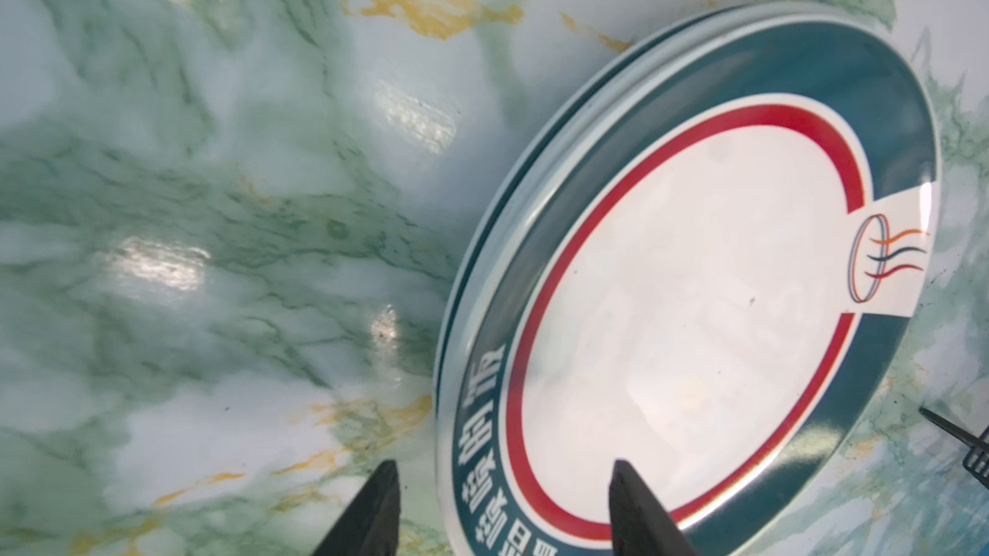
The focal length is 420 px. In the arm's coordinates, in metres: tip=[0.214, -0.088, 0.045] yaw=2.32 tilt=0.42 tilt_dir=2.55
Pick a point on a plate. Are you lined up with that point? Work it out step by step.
Plate: at (685, 299)
Where the gripper would land: (481, 452)
Error right in the image ≈ 0.075 m
Error up in the image ≈ 0.019 m
Image right, in the arm's axes = (cos(yaw), sin(yaw)) = (cos(2.32), sin(2.32)) = (-0.681, 0.732)
Image up, in the arm's axes = (-sin(yaw), cos(yaw)) = (-0.732, -0.681)
Move = error right * image right + error up * image up = 0.075 * (-0.681, 0.732) + 0.019 * (-0.732, -0.681) = (-0.065, 0.042) m
Goal = tip + move = (0.214, -0.088) + (-0.065, 0.042) = (0.149, -0.046) m
Distance to move = sqrt((-0.065)^2 + 0.042^2) = 0.077 m
Lined up (within 0.02 m)? 0.077 >= 0.02, so no
